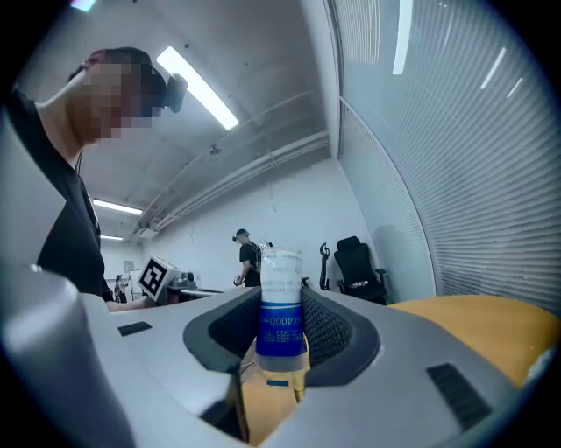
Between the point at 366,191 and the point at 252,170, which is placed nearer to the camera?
the point at 366,191

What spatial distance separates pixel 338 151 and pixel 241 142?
5.723ft

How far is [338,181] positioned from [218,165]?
245.8cm

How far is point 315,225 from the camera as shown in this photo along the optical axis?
215.6 centimetres

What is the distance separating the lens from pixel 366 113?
735 mm

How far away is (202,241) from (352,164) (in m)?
3.436

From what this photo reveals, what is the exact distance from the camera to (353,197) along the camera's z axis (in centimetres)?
188.5

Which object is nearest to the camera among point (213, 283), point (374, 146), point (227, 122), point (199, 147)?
point (374, 146)

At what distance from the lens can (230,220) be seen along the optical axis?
276.9 cm

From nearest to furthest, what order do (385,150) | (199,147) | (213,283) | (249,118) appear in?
(385,150) < (249,118) < (199,147) < (213,283)

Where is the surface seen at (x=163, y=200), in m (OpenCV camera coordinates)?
(-3.293, -0.638, 2.949)

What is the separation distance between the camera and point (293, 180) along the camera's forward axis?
2434mm

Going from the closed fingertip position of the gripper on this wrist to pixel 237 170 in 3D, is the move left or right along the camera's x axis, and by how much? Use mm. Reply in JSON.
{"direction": "left", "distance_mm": 780}

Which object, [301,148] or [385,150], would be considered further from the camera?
[301,148]

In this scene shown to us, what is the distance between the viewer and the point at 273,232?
239.3 centimetres

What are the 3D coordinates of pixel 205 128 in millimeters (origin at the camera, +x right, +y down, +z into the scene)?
(-1448, -1818, 1994)

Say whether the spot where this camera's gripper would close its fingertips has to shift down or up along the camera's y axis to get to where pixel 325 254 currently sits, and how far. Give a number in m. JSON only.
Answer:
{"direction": "down", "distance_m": 0.341}

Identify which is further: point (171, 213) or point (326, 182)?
point (171, 213)

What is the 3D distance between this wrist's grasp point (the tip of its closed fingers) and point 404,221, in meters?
1.194

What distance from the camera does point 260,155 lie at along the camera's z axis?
2529 mm

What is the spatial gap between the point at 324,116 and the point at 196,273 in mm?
4131

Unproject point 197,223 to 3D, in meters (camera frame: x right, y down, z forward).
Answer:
(-2.200, -0.003, 3.134)

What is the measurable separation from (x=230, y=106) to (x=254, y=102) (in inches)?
16.38

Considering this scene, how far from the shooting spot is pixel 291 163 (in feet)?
8.272

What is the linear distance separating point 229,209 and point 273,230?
1.193 metres

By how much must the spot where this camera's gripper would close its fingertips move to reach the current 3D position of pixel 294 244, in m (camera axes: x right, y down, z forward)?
(0.214, 0.303, 2.121)

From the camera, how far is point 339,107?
1032mm
